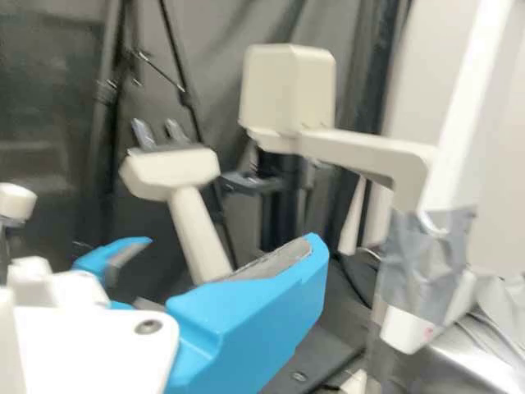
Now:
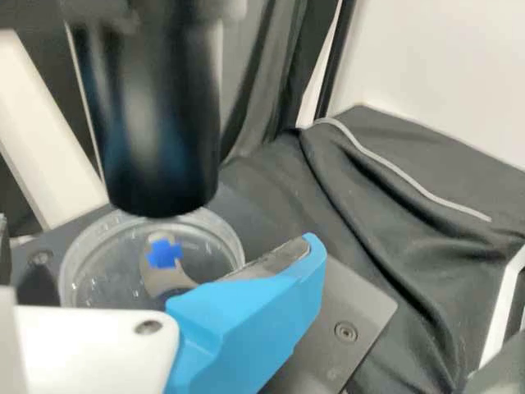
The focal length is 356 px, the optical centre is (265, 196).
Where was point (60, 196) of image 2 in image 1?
[212, 270]
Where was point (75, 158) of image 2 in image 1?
[219, 252]
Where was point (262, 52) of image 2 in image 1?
[309, 201]
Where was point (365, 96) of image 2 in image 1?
hidden
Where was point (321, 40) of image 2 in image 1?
[354, 193]
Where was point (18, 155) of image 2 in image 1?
[196, 249]
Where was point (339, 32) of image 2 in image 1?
[366, 187]
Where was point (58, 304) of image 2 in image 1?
hidden
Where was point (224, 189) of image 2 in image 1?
hidden
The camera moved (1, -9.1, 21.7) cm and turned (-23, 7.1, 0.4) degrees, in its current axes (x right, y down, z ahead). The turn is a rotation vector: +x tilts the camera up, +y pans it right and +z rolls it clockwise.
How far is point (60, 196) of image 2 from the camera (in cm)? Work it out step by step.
Match in image 1: (212, 270)
Lens distortion: small
Without the rotation = (212, 270) rotated by (23, -7.1, -0.4) degrees = (165, 126)
Parallax in x = 165 - 60 = 105 px
Pixels from centre = 165 - 265 = -100 px
Depth = (focal length * move right - pixels from centre * move ahead) / parallax = (356 * 1 - (-100) * 21.7) / 105 = (356 - (-2170)) / 105 = 2526 / 105 = 24.1 cm
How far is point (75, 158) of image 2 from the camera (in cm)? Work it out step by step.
Match in image 1: (219, 252)
Lens distortion: small
Without the rotation = (219, 252) rotated by (23, -7.1, -0.4) degrees = (171, 107)
Parallax in x = 171 - 75 = 96 px
Pixels from centre = 171 - 265 = -94 px
Depth = (focal length * move right - pixels from centre * move ahead) / parallax = (356 * 1 - (-94) * 21.7) / 96 = (356 - (-2039.8)) / 96 = 2395.8 / 96 = 25.0 cm
